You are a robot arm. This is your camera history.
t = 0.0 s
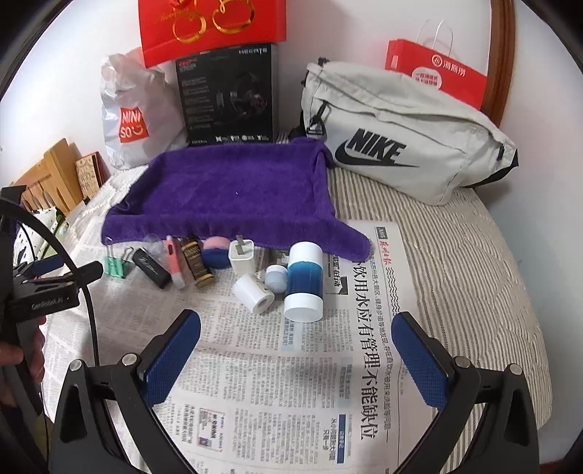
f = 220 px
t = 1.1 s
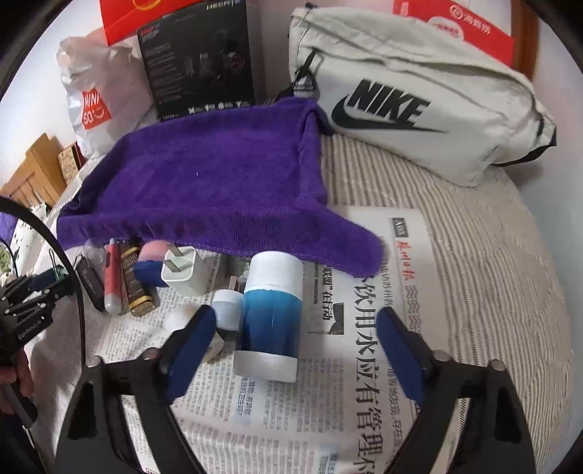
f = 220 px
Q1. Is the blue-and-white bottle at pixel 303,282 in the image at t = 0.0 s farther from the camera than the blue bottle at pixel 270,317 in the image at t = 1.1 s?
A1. Yes

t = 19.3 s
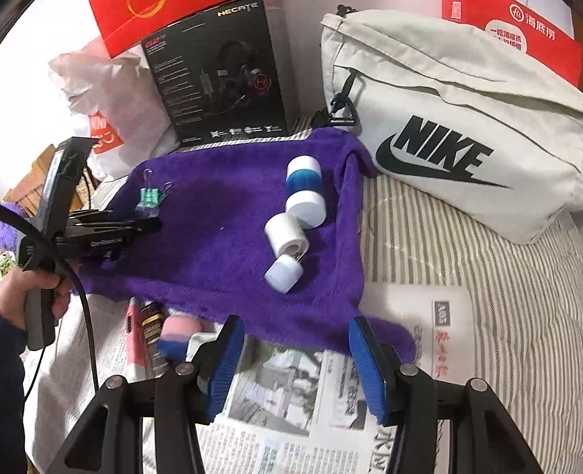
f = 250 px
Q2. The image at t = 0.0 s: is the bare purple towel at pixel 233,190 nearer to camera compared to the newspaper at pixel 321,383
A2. No

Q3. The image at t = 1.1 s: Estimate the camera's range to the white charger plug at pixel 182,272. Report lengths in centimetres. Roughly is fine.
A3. 14

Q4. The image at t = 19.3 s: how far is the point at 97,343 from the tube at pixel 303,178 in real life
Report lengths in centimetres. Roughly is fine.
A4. 28

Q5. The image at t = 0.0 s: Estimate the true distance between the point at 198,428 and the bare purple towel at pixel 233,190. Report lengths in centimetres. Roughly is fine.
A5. 33

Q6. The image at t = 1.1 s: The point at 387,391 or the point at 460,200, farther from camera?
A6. point at 460,200

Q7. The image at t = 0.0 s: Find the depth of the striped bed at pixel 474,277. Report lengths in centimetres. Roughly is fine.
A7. 24

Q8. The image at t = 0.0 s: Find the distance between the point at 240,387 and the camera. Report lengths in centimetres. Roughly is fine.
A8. 16

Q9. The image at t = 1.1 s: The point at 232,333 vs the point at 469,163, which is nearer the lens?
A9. point at 232,333

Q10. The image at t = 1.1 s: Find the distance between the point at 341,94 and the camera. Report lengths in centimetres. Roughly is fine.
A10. 22

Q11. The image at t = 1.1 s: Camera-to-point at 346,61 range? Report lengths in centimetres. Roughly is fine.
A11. 19

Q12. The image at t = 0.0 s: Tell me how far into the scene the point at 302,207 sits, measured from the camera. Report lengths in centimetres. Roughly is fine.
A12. 31

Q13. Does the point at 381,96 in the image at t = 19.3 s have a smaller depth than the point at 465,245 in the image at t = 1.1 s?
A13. No

